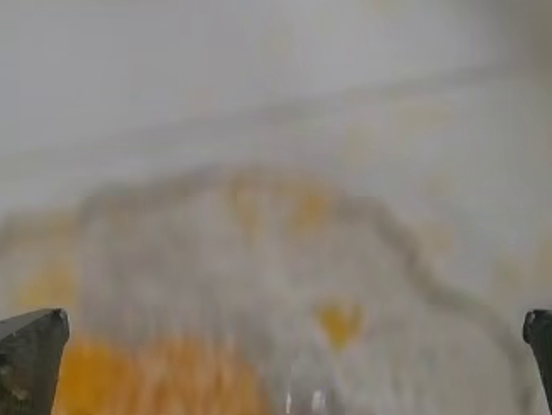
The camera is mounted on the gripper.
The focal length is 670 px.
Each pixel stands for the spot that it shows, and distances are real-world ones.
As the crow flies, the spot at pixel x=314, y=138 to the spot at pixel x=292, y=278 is 6.0 cm.
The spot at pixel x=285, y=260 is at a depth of 22.1 cm.
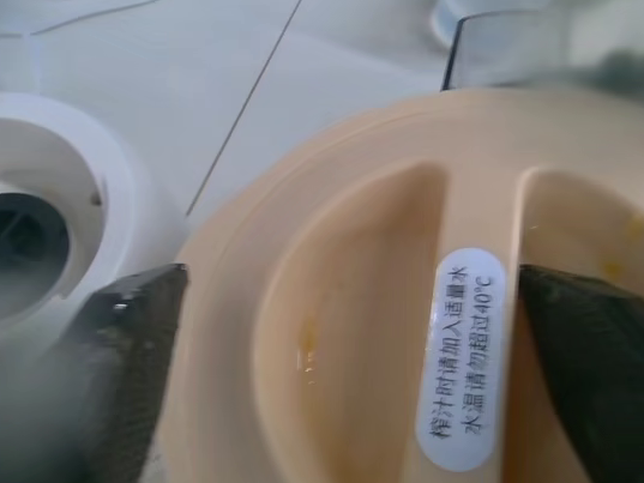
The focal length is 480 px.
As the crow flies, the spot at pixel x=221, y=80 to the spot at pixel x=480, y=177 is 29.6 cm.
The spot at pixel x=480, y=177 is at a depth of 10.9 cm.
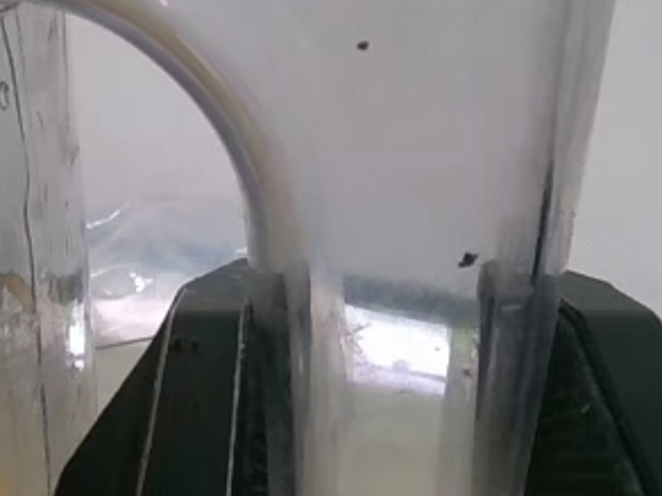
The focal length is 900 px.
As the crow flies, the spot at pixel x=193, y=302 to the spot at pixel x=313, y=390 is 1.5 cm.
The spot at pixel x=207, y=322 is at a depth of 7.5 cm.
